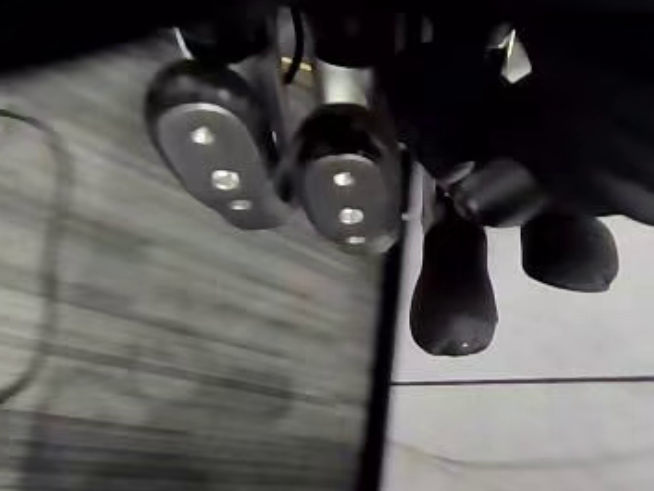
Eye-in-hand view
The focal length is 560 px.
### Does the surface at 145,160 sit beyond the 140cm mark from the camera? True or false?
false

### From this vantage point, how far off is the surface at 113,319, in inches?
26.6

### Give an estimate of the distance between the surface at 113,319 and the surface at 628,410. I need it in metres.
0.594

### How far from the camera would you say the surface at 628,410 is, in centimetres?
59.3

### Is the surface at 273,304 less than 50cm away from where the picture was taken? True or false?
false

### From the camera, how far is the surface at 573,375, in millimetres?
655

